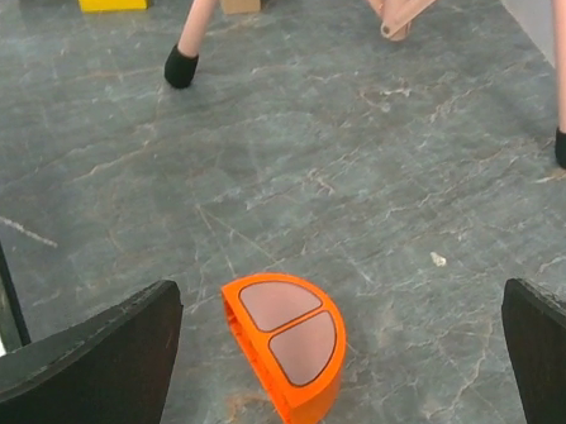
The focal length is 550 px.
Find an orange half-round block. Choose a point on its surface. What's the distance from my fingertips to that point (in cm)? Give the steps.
Where the fingertips would meet: at (343, 291), depth ~ 14.9 cm
Orange half-round block: at (285, 322), depth ~ 22.4 cm
Ahead = object depth - fingertip depth = 22.4 - 14.9 = 7.5 cm
Right of the fingertips ~ -2.4 cm
Down from the fingertips ~ 2.1 cm
Distance = sqrt(ahead**2 + right**2 + down**2) = sqrt(7.5**2 + (-2.4)**2 + 2.1**2) = 8.1 cm
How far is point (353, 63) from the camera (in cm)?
40.6
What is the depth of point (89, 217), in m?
0.294
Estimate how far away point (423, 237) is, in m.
0.300
